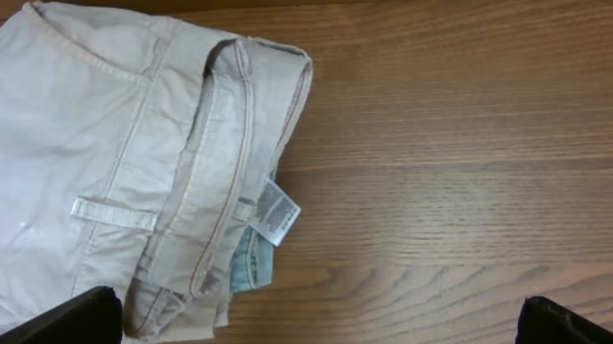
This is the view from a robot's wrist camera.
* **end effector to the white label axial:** 208 millimeters.
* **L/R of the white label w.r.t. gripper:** Left.
